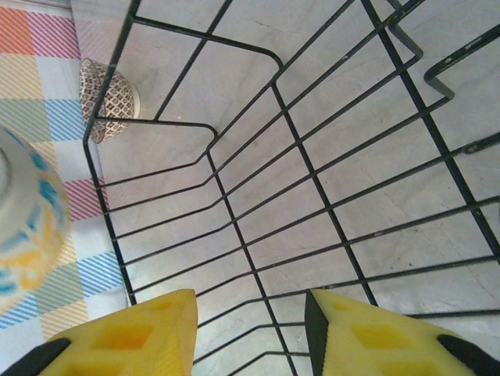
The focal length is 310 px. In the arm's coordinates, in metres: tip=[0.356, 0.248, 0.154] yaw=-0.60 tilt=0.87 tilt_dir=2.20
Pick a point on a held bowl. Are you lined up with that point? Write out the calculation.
Held bowl: pixel (27, 222)
Spot straight below the gripper: (424, 213)
Offset right in the image ≈ -0.116 m
Offset up in the image ≈ 0.008 m, ignoring height (the point only appears below the landing spot because of the viewpoint)
Image right, in the arm's axes = (cos(yaw), sin(yaw)) = (cos(-0.60), sin(-0.60)) = (0.825, -0.565)
Image up, in the arm's axes = (-sin(yaw), cos(yaw)) = (0.565, 0.825)
Move = offset right × image right + offset up × image up = -0.116 × (0.825, -0.565) + 0.008 × (0.565, 0.825) = (-0.091, 0.072) m
Target = tip + move = (0.356, 0.248) + (-0.091, 0.072) = (0.265, 0.320) m
Distance to move = √((-0.091)² + 0.072²) = 0.116 m
Lined up (within 0.02 m)? 0.116 ≥ 0.02, so no
